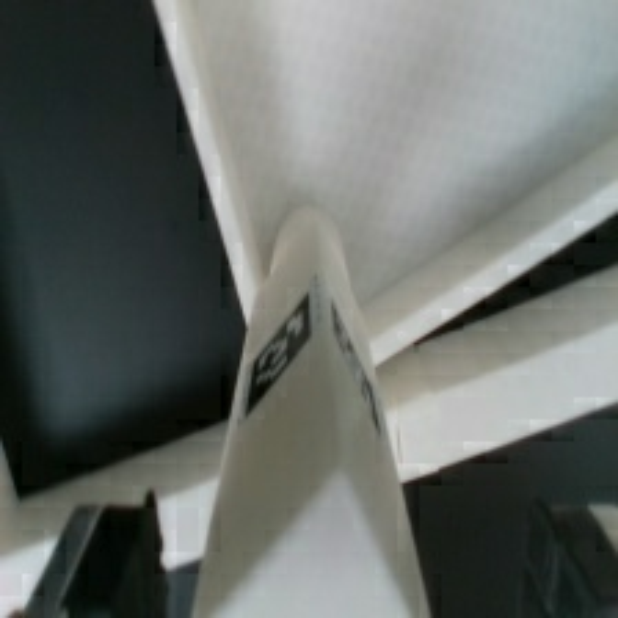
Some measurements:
i need the depth for the surface at (398, 395)
No need to be exact.
Close to 19 cm.
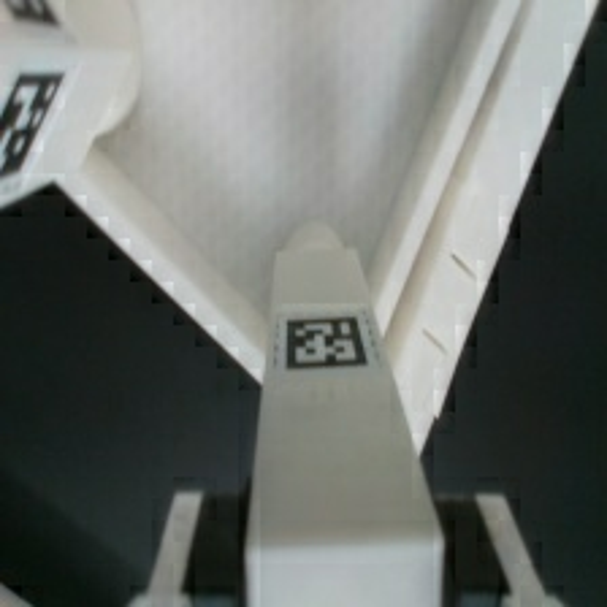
i need the depth for the surface at (302, 537)
No need to be exact.
Close to 6 cm.
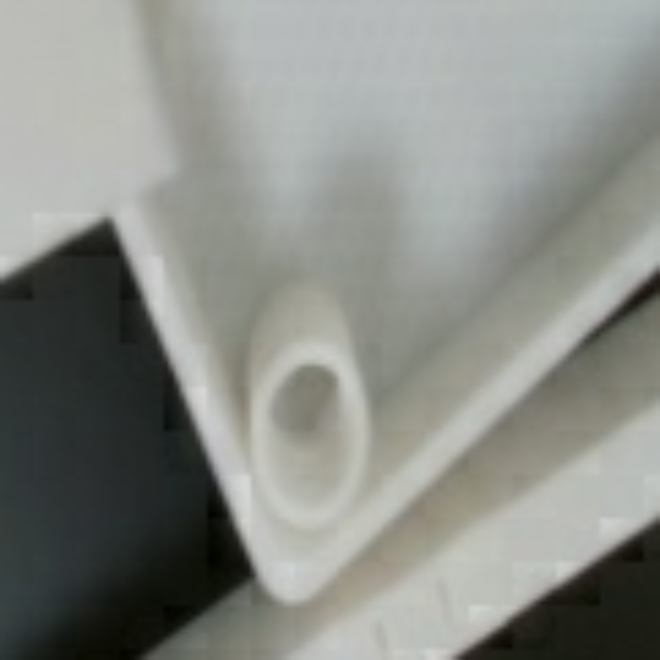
i need the depth for the surface at (111, 471)
No need to be exact.
Close to 27 cm.
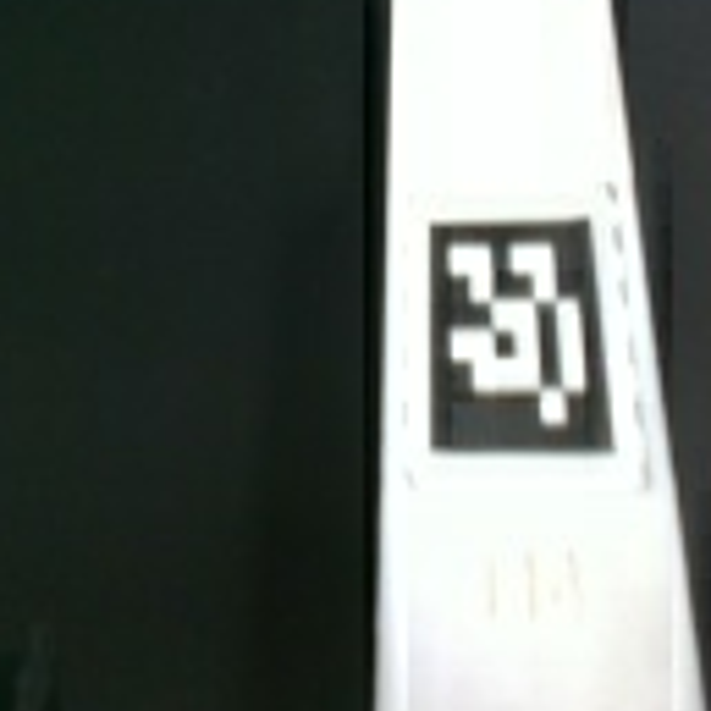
i need the depth for the surface at (625, 79)
No need to be exact.
Close to 16 cm.
